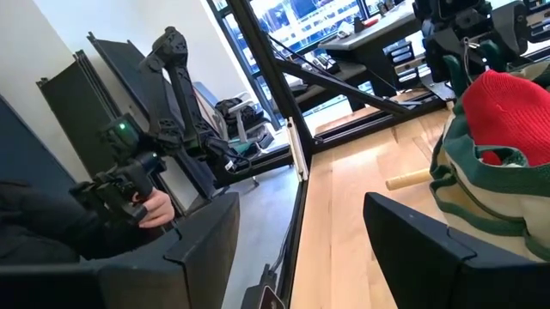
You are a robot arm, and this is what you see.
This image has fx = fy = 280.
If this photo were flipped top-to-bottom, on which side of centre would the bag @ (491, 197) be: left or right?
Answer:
right
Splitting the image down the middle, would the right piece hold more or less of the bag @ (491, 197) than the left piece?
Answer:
more
